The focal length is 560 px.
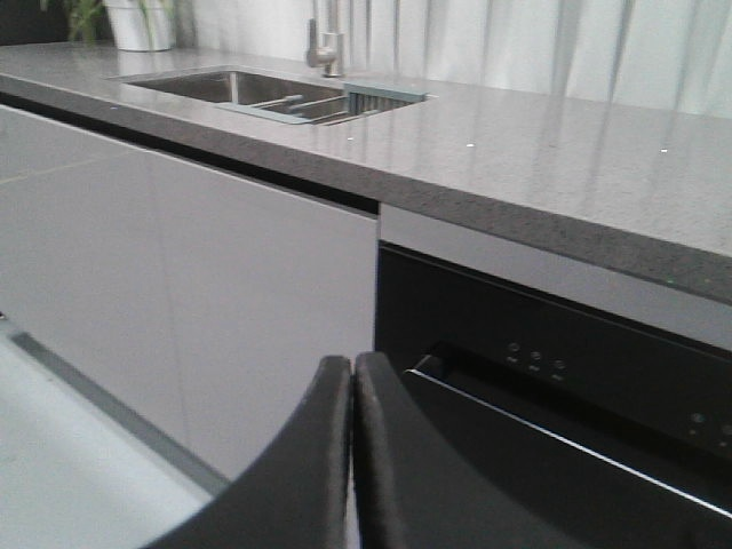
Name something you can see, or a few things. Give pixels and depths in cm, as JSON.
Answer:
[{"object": "faucet", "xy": [326, 47], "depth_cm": 123.9}]

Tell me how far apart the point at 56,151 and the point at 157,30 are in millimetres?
608

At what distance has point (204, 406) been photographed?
1.129m

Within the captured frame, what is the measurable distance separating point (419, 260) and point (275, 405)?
1.447 feet

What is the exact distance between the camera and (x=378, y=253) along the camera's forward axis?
2.325 ft

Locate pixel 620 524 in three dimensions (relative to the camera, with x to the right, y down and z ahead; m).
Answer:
(0.273, 0.279, 0.577)

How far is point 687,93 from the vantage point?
999 millimetres

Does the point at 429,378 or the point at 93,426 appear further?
the point at 93,426

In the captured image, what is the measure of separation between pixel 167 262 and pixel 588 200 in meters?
0.729

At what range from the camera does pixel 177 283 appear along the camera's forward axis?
1.028 m

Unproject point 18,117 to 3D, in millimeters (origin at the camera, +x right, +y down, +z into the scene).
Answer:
(-693, -277, 1192)

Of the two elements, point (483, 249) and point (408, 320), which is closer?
point (483, 249)

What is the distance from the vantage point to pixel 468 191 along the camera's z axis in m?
0.601

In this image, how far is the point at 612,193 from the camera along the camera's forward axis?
1.967 feet

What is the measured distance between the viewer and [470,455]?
67.7cm

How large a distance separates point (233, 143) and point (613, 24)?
0.722m

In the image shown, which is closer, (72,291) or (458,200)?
(458,200)

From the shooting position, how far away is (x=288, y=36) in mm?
1516
